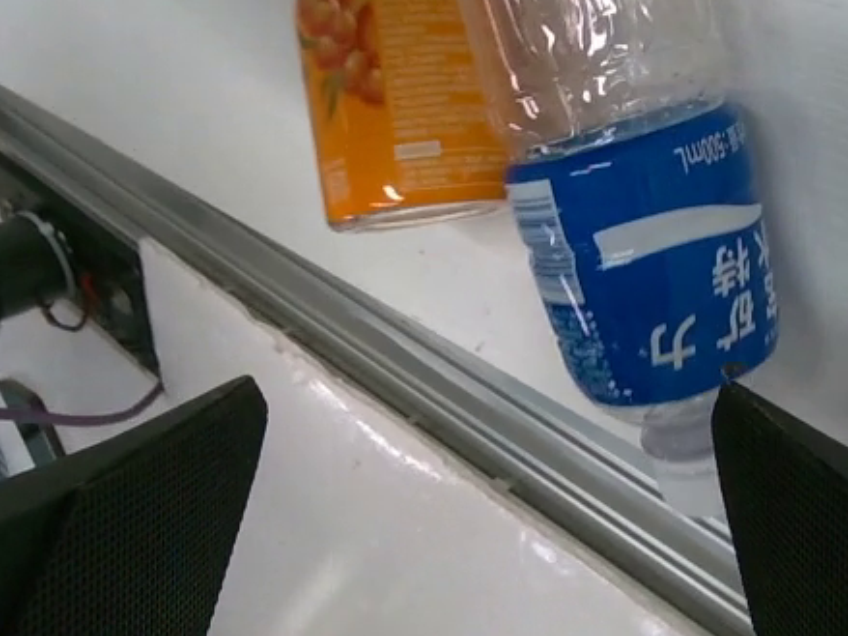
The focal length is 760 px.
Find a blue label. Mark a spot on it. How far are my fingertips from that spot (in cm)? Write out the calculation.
Where the fingertips would meet: at (486, 395), depth: about 14.9 cm
Blue label: at (644, 232), depth: about 18.1 cm
Forward = object depth - fingertip depth = 18.1 - 14.9 = 3.2 cm
Right of the fingertips: about 3.6 cm
Down from the fingertips: about -3.5 cm
Straight-line distance = sqrt(forward^2 + right^2 + down^2) = sqrt(3.2^2 + 3.6^2 + (-3.5)^2) = 6.0 cm
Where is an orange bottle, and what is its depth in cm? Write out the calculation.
Location: (408, 145)
Edge pixels: (300, 39), (459, 15)
Apparent size = sqrt((459 - 300)^2 + (39 - 15)^2) = 161 px
Actual size: about 4.7 cm
Depth = focal length * actual size / apparent size = 760 * 4.7 / 161 = 22.2 cm
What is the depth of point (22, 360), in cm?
72.4
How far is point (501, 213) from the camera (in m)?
0.282
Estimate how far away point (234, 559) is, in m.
0.580
